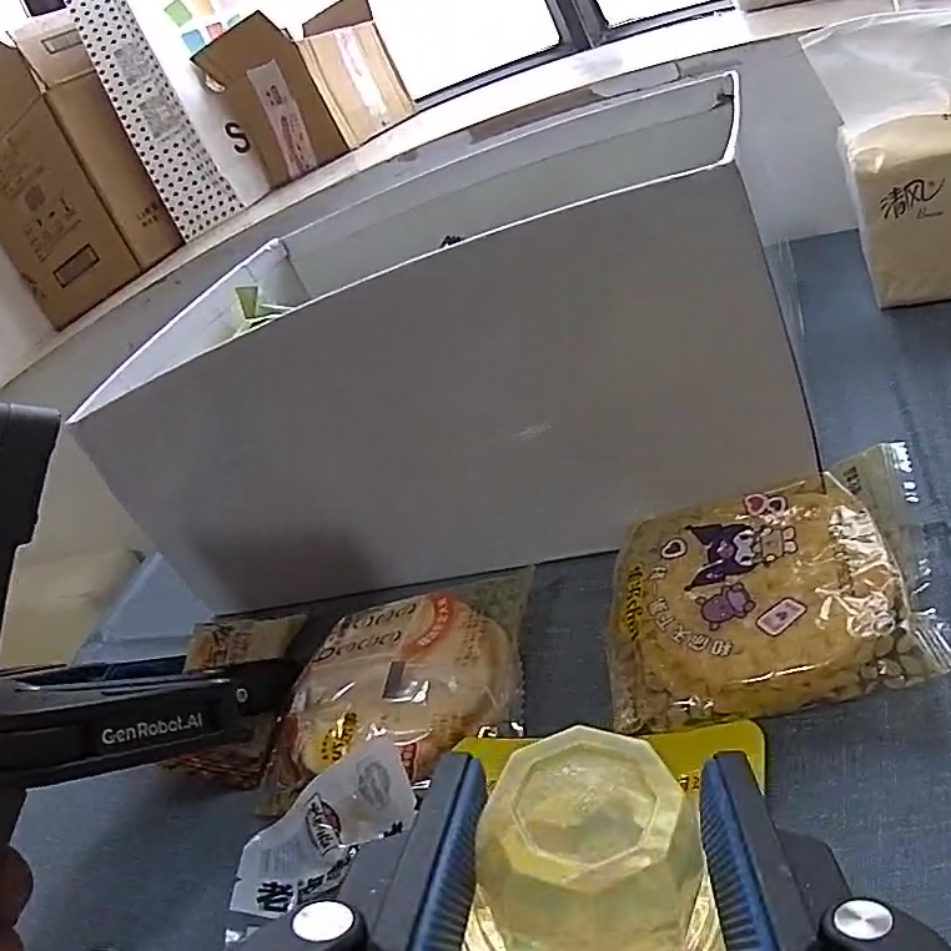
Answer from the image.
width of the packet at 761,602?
Roughly 95 millimeters.

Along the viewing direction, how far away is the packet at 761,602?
Roughly 205 millimeters.

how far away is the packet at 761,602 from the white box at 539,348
Roughly 96 millimeters.

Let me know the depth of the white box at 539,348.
Roughly 217 millimeters.

